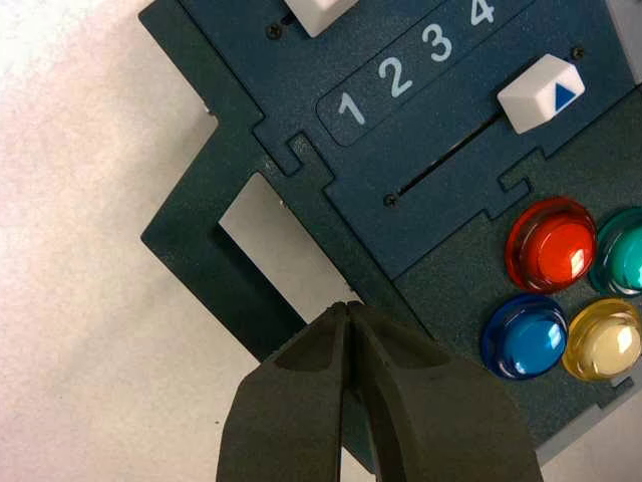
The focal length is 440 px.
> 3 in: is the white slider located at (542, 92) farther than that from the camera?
Yep
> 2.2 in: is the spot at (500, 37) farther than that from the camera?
Yep
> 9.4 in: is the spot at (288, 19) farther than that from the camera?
Nope
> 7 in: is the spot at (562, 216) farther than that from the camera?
Nope
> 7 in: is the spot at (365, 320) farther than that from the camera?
Nope
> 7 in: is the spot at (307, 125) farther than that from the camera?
Nope
